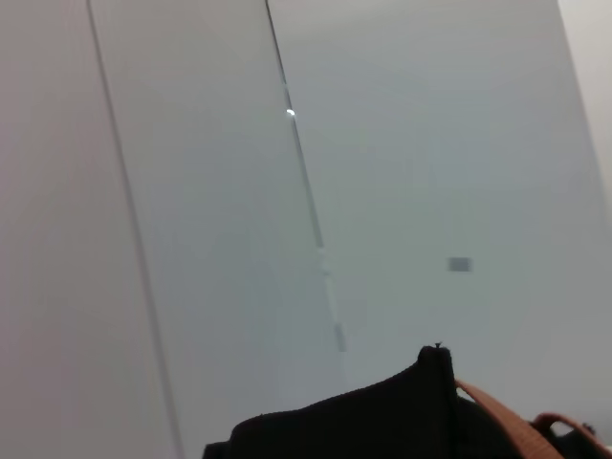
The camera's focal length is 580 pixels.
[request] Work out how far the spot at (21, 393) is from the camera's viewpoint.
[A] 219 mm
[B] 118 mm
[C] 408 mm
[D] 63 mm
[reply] C
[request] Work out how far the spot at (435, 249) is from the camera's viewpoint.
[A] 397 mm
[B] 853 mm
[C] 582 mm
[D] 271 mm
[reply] B
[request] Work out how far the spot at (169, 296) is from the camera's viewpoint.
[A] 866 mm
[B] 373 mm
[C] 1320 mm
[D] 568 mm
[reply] D
